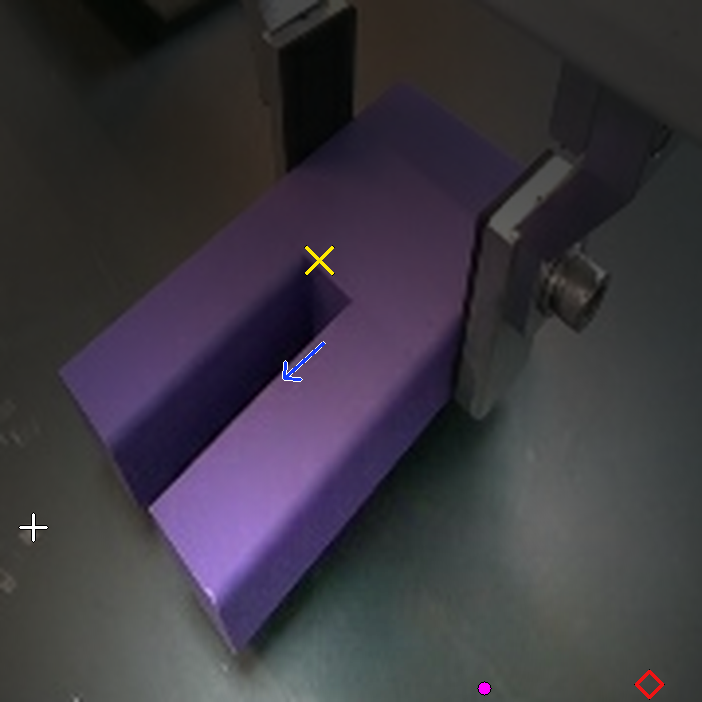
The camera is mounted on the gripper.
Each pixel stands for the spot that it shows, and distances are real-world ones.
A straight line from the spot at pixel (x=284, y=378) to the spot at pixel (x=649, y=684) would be 0.086 m long.
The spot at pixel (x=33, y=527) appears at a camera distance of 0.133 m.
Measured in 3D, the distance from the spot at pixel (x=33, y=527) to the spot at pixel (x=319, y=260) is 0.077 m.
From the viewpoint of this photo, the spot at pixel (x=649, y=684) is 0.119 m away.
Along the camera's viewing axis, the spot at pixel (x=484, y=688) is 0.119 m out.
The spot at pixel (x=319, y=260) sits 0.131 m from the camera.
